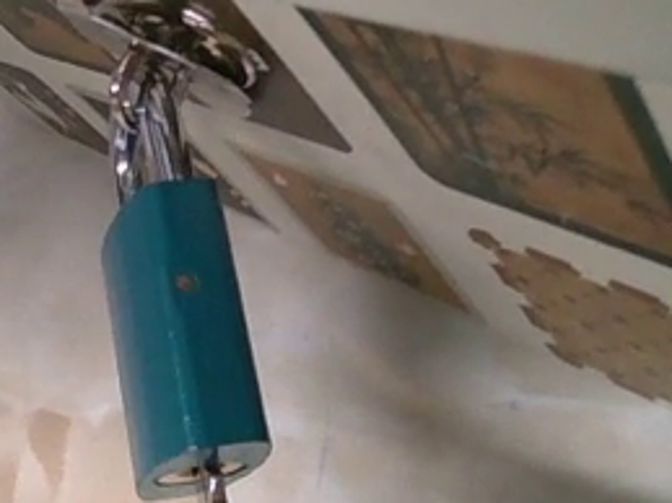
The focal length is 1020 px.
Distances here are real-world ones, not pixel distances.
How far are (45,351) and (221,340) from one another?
0.290 ft

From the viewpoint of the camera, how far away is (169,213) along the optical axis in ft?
0.290

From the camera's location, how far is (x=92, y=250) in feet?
0.563

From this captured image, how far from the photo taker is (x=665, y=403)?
0.362ft

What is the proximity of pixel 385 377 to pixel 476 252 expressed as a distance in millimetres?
34

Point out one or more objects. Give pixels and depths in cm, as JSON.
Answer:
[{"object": "teal padlock", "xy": [182, 366], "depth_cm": 8.3}]

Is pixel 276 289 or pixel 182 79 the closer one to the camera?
pixel 182 79

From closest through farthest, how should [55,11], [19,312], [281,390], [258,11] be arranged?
1. [258,11]
2. [55,11]
3. [281,390]
4. [19,312]

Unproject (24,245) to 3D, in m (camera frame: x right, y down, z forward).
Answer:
(-0.057, -0.001, 0.182)

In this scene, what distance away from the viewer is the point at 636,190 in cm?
6.9

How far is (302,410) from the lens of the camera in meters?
0.134

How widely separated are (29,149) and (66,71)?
0.069 m

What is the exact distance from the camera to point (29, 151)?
0.647ft

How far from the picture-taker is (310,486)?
0.418ft

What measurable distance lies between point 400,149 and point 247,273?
0.224 feet

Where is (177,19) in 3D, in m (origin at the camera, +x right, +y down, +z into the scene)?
(-0.014, -0.020, 0.087)

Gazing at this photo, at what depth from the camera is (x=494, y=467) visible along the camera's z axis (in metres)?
0.117

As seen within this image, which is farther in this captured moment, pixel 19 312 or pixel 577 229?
pixel 19 312
